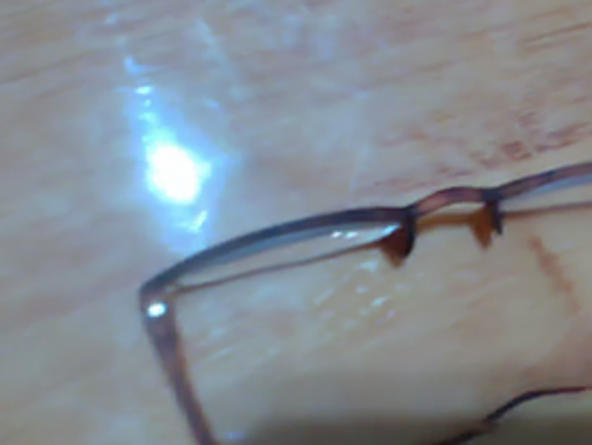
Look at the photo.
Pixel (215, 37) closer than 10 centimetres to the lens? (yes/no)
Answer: no
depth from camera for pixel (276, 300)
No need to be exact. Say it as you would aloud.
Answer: twenty-two centimetres
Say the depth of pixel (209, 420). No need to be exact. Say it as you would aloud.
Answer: twenty-two centimetres
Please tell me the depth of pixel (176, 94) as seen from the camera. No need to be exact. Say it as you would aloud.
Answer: twenty-two centimetres
